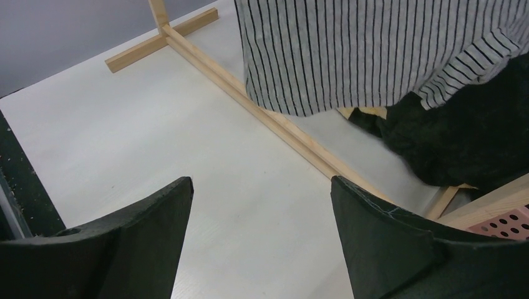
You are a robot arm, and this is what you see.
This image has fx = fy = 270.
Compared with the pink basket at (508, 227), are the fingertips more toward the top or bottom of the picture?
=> top
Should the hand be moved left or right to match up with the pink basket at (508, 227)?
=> right
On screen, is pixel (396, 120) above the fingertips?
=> yes
